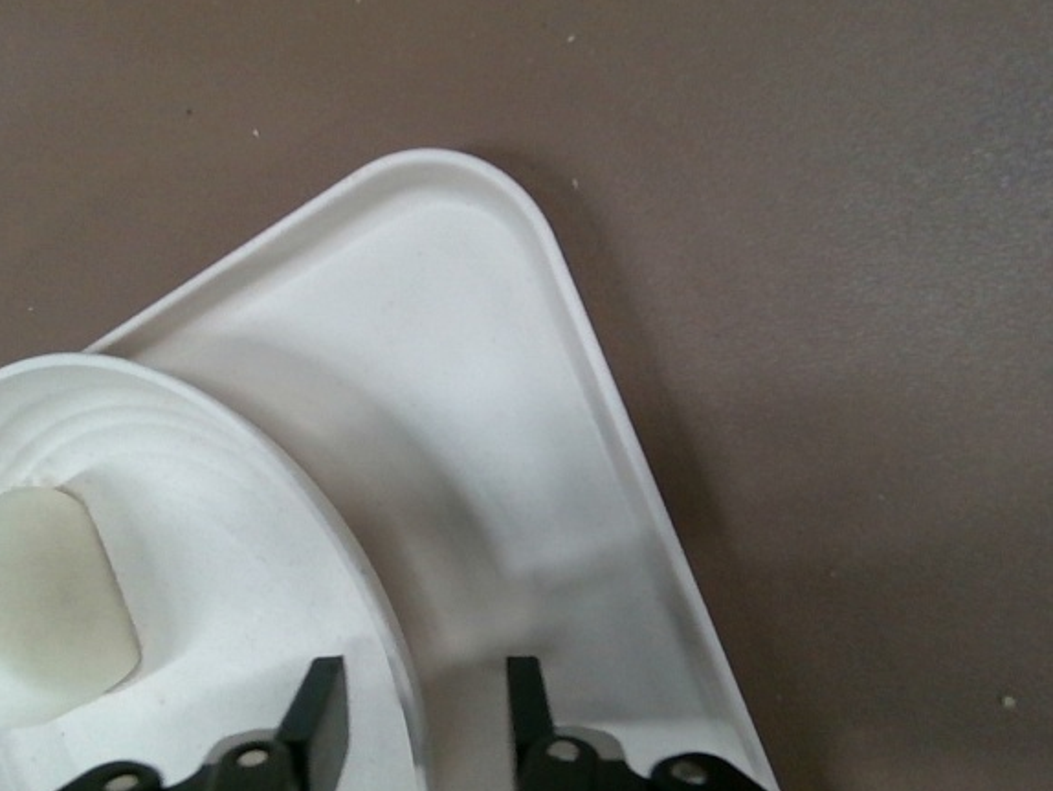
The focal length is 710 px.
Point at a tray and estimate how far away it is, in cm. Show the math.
Position in the image: (399, 331)
Opposite edges: (278, 224), (632, 765)
Apparent size = √((632 - 278)² + (765 - 224)²) = 647 px
True size ≈ 14.8 cm
Distance = focal length × true size / apparent size = 710 × 14.8 / 647 = 16.2 cm
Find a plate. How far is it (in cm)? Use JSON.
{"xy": [248, 580], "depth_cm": 18.9}
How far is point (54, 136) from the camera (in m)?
0.213
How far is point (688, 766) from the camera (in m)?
0.108
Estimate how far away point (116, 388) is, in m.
0.184
